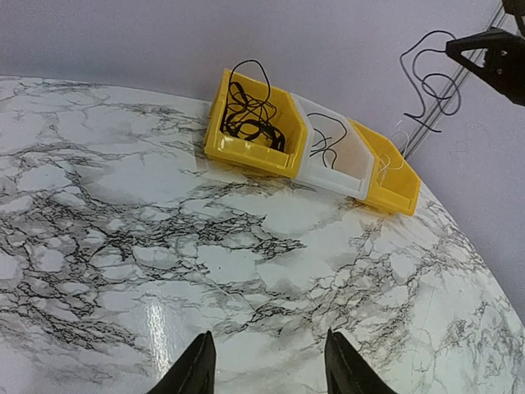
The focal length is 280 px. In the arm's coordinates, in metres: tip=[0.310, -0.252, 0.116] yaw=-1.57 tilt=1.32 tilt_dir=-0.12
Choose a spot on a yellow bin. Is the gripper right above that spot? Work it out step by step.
Yellow bin: at (398, 194)
Spot straight below the gripper: (203, 389)
Offset right in the image: about 0.265 m
Offset up in the image: about 0.295 m
Image right, in the arm's axes = (cos(yaw), sin(yaw)) = (cos(-1.57), sin(-1.57)) = (0.001, -1.000)
Image up, in the arm's axes = (-sin(yaw), cos(yaw)) = (1.000, 0.001)
Move = offset right * image right + offset up * image up = 0.265 * (0.001, -1.000) + 0.295 * (1.000, 0.001) = (0.295, -0.265) m
Goal = tip + move = (0.310, -0.252) + (0.295, -0.265) = (0.605, -0.517) m
Length of the move = sqrt(0.295^2 + (-0.265)^2) = 0.397 m
Lined up (within 0.02 m)? 0.397 >= 0.02, so no
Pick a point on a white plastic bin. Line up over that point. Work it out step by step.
White plastic bin: at (349, 178)
Spot straight below the gripper: (203, 389)
Offset right in the image: about 0.156 m
Offset up in the image: about 0.278 m
Image right, in the arm's axes = (cos(yaw), sin(yaw)) = (cos(-1.57), sin(-1.57)) = (0.001, -1.000)
Image up, in the arm's axes = (-sin(yaw), cos(yaw)) = (1.000, 0.001)
Move = offset right * image right + offset up * image up = 0.156 * (0.001, -1.000) + 0.278 * (1.000, 0.001) = (0.278, -0.156) m
Goal = tip + move = (0.310, -0.252) + (0.278, -0.156) = (0.588, -0.408) m
Length of the move = sqrt(0.278^2 + (-0.156)^2) = 0.319 m
Lined up to begin with (within 0.02 m)? 0.319 >= 0.02, so no
